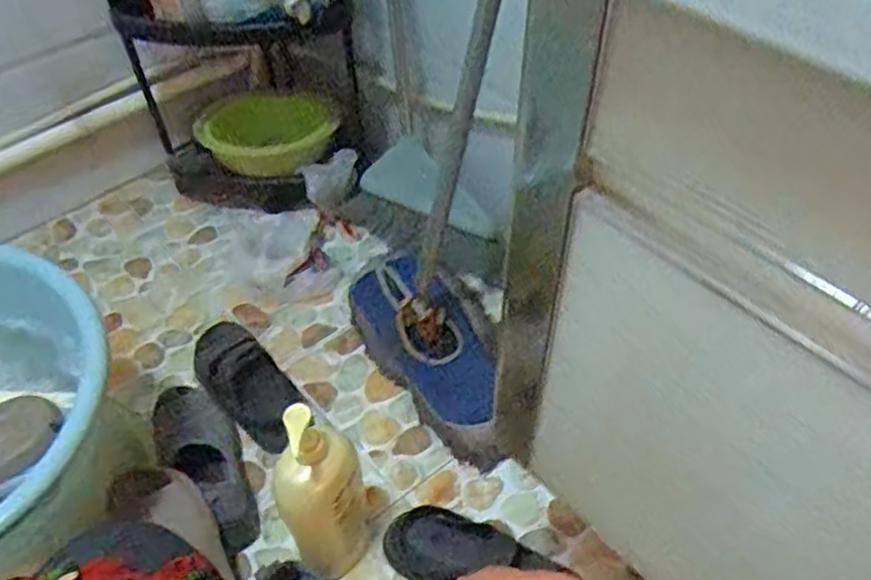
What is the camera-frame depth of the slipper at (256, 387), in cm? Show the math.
Edge pixels: (195, 343), (287, 440)
Actual size across the view ≈ 20.1 cm
Apparent size = √((287 − 195)² + (440 − 343)²) = 134 px
Focal length ≈ 740 px
Depth = focal length × actual size ÷ apparent size = 740 × 20.1 ÷ 134 = 111.0 cm
